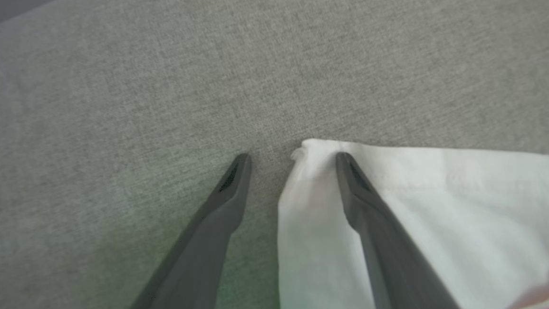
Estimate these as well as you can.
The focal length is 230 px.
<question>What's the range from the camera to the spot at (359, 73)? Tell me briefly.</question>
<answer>Estimated at 91 mm.</answer>
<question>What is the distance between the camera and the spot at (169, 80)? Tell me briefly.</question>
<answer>Roughly 90 mm.</answer>
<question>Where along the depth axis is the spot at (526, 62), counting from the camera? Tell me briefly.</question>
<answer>It's about 94 mm away.</answer>
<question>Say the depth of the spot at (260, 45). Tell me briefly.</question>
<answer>Around 91 mm.</answer>
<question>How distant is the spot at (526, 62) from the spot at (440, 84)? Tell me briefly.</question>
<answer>47 mm</answer>
